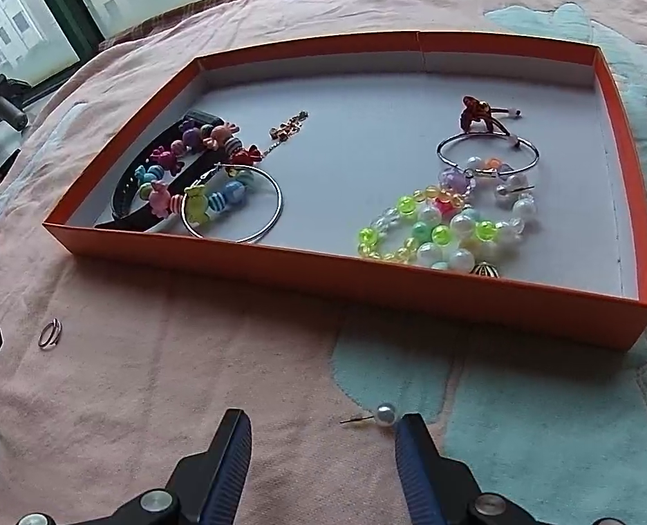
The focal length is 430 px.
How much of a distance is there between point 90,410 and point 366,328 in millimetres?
126

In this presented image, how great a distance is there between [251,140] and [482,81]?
0.149 metres

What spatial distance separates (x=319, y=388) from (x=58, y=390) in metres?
0.133

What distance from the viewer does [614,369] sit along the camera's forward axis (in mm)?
116

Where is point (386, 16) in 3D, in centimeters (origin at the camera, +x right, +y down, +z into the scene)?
(5.9, -23.4, 35.2)

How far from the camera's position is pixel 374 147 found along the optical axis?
21.7 centimetres

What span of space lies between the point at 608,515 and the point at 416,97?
9.16 inches

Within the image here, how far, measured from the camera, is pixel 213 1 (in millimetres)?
544

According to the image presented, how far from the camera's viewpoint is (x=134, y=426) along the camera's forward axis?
0.149 metres

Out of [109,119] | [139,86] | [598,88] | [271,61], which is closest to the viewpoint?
[598,88]

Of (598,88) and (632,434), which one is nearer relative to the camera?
(632,434)

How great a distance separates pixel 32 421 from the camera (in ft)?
0.538

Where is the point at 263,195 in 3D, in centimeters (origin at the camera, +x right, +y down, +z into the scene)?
(-3.0, -3.4, 21.5)

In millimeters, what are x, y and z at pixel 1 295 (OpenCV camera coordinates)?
(-232, 17, 242)

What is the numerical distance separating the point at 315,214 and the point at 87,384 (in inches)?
5.25

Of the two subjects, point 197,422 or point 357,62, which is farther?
point 357,62

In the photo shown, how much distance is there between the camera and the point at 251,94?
0.982ft

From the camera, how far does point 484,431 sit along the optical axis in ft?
0.385

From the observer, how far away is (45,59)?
681 millimetres

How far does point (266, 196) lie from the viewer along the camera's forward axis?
21.5cm

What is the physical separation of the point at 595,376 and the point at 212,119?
230 millimetres

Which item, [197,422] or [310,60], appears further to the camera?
[310,60]

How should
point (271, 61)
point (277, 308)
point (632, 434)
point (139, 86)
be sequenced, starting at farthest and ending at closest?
1. point (139, 86)
2. point (271, 61)
3. point (277, 308)
4. point (632, 434)
